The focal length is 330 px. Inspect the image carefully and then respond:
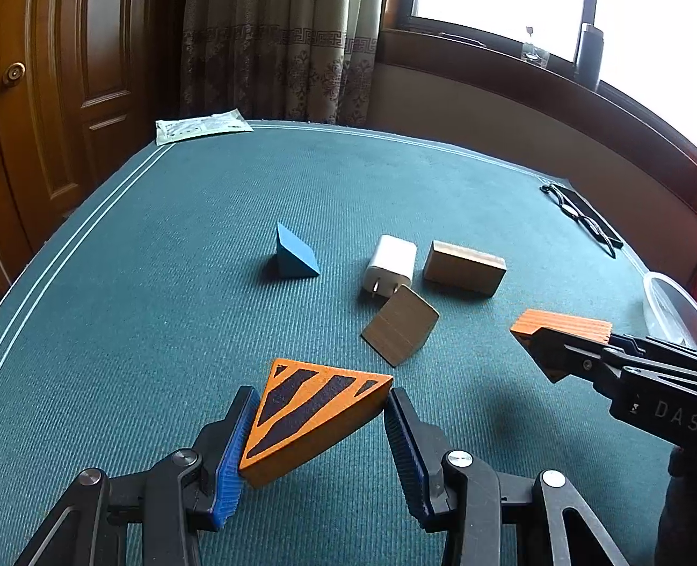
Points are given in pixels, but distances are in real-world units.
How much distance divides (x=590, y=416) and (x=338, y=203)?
27.8 centimetres

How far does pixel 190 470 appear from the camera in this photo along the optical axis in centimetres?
6.4

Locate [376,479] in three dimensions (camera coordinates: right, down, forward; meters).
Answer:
(0.014, 0.087, 0.129)

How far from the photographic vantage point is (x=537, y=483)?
6.2cm

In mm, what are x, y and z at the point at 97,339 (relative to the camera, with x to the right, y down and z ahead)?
(-148, 31, 153)

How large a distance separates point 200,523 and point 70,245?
27.0 centimetres

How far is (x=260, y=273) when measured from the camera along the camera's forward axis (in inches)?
8.58

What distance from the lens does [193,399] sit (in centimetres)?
14.2

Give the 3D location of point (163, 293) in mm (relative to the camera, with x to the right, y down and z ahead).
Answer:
(-119, 5, 189)

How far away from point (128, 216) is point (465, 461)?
30.9cm

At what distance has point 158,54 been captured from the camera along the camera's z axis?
781 millimetres

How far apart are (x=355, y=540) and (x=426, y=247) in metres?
0.225

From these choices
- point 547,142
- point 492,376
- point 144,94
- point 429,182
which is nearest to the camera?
point 492,376

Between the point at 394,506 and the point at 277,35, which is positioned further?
the point at 277,35

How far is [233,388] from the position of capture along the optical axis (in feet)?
0.497

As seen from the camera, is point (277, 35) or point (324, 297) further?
point (277, 35)

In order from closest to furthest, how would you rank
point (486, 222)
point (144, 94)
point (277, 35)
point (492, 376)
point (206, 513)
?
1. point (206, 513)
2. point (492, 376)
3. point (486, 222)
4. point (277, 35)
5. point (144, 94)

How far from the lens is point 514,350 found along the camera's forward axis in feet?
0.664

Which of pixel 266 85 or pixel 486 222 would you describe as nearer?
pixel 486 222

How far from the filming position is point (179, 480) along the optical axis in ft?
0.193

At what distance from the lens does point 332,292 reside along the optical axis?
0.215 metres

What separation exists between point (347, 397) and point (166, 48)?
124.6cm

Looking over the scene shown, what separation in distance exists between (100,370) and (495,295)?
275mm
